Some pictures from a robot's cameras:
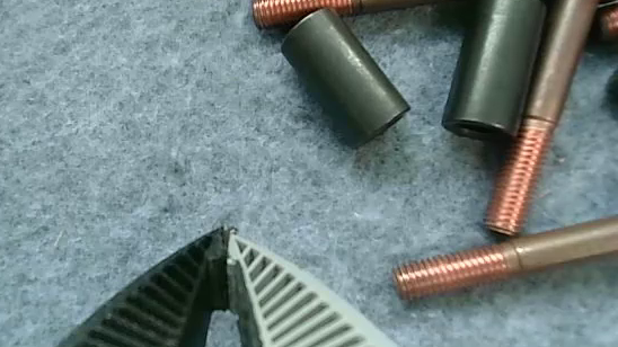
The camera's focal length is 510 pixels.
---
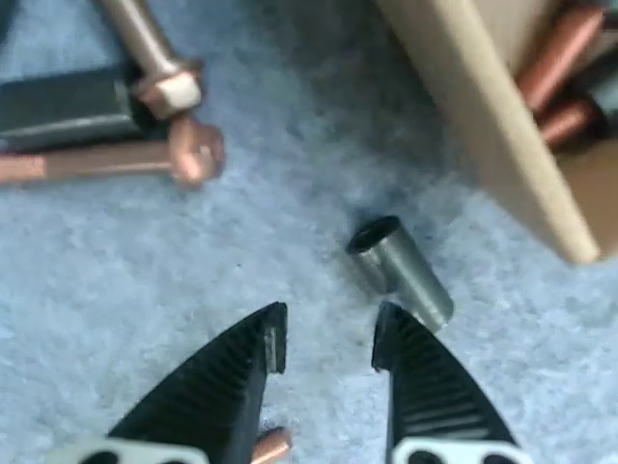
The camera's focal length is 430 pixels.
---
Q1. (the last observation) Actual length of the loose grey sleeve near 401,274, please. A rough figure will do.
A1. 4 centimeters

